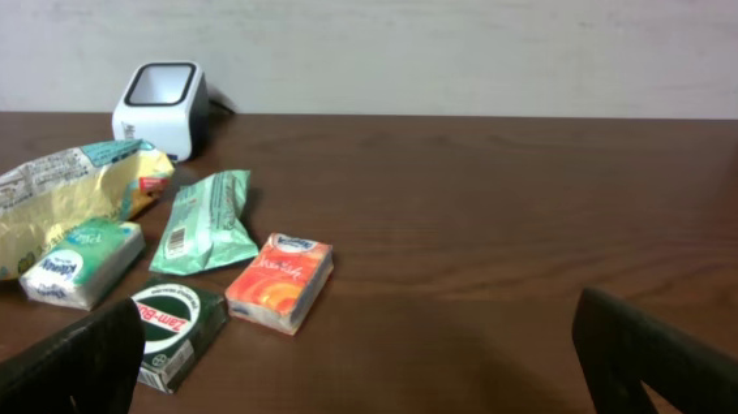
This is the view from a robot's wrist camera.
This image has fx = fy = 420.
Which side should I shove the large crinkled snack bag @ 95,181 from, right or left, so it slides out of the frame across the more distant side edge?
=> left
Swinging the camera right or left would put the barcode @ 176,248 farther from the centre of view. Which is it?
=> right
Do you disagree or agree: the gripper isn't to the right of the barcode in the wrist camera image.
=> disagree
